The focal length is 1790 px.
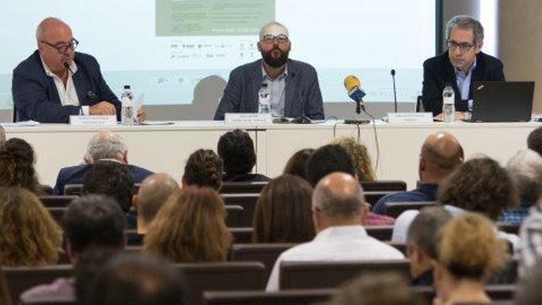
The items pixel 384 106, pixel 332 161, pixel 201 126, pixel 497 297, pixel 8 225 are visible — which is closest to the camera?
pixel 497 297

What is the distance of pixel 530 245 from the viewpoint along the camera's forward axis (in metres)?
5.08

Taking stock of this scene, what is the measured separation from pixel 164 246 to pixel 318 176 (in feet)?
8.18

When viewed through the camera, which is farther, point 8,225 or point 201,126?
point 201,126

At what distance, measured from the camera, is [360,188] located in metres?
6.31

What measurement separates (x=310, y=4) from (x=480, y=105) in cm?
399

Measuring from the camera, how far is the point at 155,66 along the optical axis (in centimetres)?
1549

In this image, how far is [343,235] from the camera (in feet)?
19.9

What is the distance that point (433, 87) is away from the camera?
13.2m

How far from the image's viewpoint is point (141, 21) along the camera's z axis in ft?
50.7

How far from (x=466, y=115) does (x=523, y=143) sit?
2.17 ft

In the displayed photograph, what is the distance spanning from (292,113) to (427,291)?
331 inches

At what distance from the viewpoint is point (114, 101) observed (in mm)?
13120

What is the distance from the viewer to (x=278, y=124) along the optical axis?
471 inches

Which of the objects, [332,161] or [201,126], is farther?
[201,126]

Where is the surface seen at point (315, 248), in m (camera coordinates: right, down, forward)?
(0.15, 0.32, 6.01)

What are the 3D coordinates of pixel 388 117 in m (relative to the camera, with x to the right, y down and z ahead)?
(0.81, -0.24, 12.20)

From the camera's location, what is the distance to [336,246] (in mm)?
6019

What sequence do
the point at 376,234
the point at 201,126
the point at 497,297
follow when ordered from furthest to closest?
1. the point at 201,126
2. the point at 376,234
3. the point at 497,297

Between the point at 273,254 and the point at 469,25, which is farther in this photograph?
the point at 469,25

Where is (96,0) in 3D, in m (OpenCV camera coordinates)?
(-1.50, -1.31, 15.40)

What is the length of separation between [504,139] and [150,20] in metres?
4.44

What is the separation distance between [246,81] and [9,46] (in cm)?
290
